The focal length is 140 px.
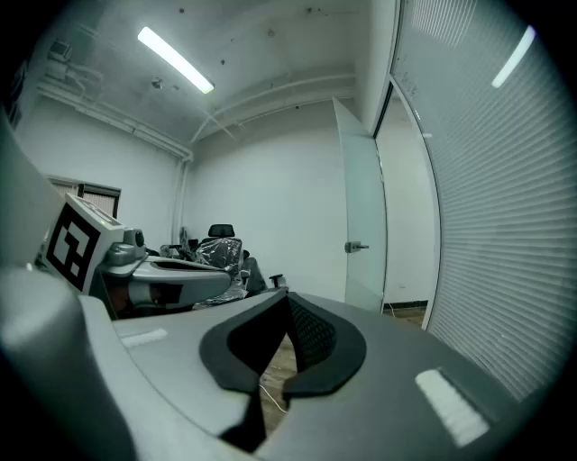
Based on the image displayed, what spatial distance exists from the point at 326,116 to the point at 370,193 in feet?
5.276

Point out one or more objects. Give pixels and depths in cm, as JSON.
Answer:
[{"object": "door", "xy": [361, 217], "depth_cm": 90.8}]

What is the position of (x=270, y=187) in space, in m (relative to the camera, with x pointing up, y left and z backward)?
(0.579, 0.258, -1.922)

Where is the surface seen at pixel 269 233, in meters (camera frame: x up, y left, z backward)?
(-0.086, 0.275, -1.894)

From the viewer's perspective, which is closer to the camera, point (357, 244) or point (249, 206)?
point (357, 244)

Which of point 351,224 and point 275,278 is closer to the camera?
point 351,224

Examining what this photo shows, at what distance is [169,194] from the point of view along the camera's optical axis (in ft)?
6.722

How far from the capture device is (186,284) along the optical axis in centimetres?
10.3

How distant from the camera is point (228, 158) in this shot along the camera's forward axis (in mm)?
2177

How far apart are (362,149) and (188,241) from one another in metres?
2.921

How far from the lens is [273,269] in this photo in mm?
1850

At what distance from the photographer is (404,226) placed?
1.372 meters

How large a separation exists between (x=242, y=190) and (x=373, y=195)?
70.47 inches

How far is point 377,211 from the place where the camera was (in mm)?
1125

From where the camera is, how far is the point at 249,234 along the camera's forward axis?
197.6cm

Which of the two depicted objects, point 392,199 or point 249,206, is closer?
point 392,199

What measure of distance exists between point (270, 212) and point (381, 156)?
1.635 meters

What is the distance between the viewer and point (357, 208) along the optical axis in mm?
880
